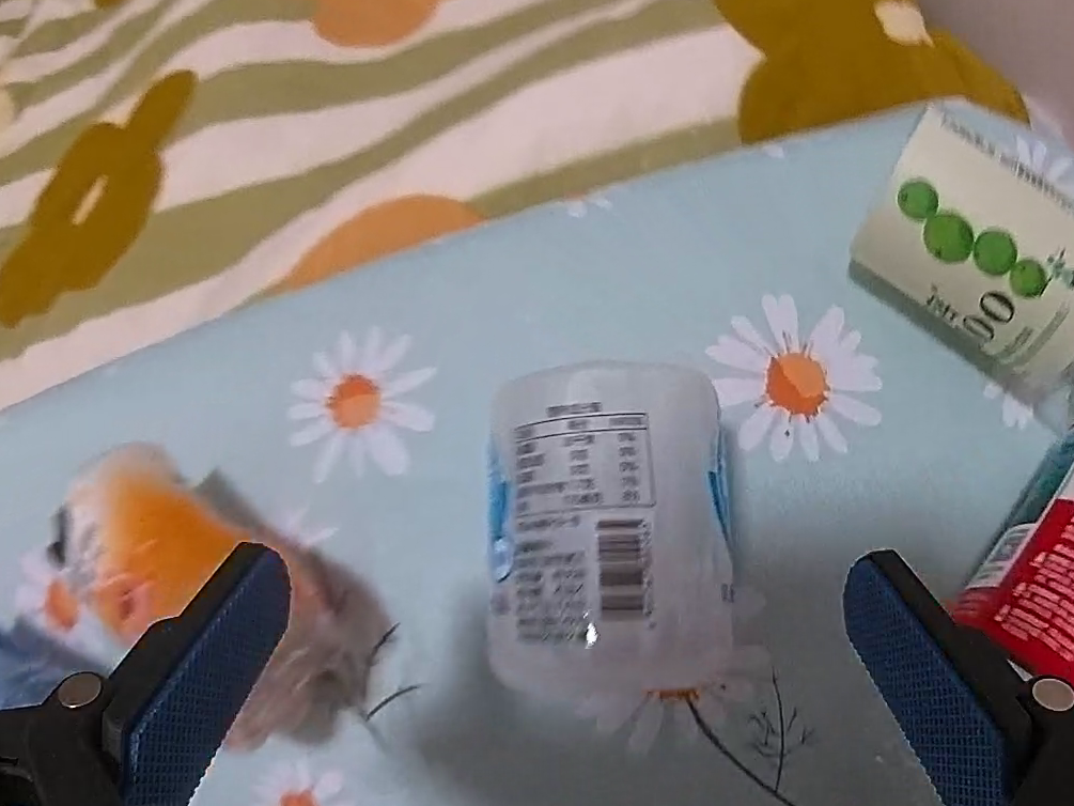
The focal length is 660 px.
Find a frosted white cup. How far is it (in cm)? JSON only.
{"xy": [613, 569], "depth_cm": 13.3}
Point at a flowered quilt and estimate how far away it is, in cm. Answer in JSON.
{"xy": [488, 0], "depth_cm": 56.3}
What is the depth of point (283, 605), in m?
0.10
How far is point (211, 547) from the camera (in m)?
0.15
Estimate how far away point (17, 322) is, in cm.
46.2
